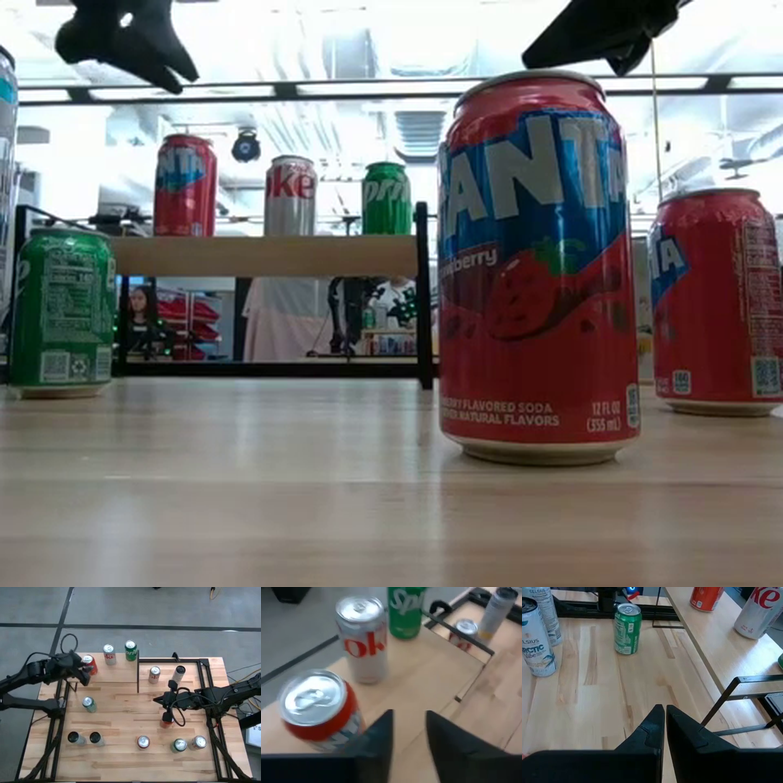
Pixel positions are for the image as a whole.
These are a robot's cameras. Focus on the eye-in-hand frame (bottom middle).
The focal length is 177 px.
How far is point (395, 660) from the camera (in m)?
0.33
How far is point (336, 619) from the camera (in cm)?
20.8
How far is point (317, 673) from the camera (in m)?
0.16
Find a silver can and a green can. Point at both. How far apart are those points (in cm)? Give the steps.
Silver can: at (363, 636), depth ~ 20.8 cm
Green can: at (405, 609), depth ~ 28.8 cm
Offset in the image plane ~ 8.7 cm
Depth offset = 28.8 - 20.8 = 8.0 cm
Total distance = sqrt(offset in the image plane**2 + depth offset**2) = sqrt(8.7**2 + 8.0**2) = 11.8 cm
